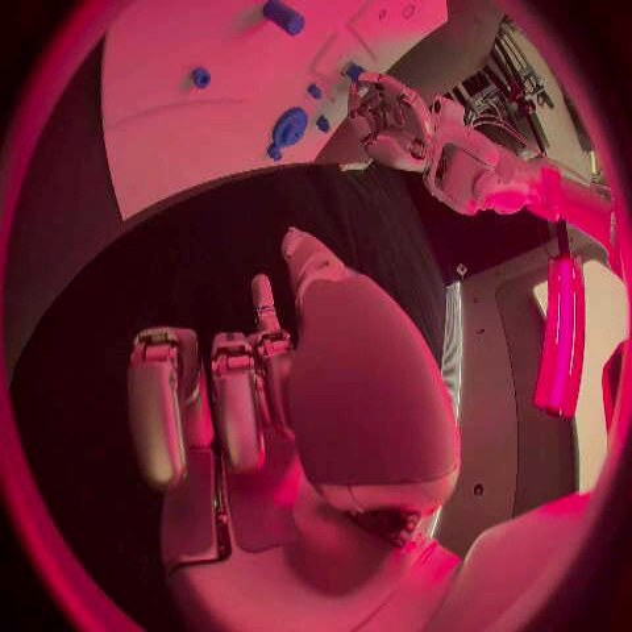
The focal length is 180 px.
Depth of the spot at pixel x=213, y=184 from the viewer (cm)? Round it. 22 centimeters
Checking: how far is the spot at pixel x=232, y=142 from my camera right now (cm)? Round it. 18 centimeters
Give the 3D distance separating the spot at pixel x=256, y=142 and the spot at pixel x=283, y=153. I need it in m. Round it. 0.08 meters
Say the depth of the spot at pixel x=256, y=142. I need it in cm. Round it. 21 centimeters
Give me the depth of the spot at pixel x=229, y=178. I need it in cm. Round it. 23 centimeters
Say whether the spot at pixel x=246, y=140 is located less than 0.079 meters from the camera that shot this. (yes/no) No
